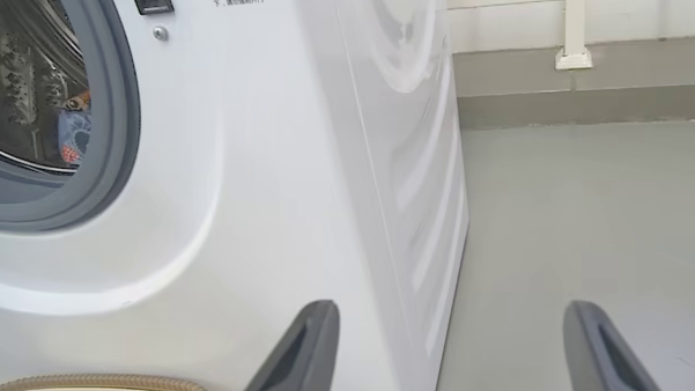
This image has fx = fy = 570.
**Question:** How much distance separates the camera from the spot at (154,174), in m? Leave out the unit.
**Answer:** 0.416

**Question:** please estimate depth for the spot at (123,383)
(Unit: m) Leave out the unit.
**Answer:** 0.529

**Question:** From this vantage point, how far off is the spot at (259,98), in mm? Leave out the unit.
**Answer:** 335

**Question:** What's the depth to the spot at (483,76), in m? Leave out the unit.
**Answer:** 1.074

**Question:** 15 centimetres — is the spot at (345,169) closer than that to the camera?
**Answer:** no

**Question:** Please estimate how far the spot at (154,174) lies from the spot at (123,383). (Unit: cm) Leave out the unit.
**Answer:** 22.6

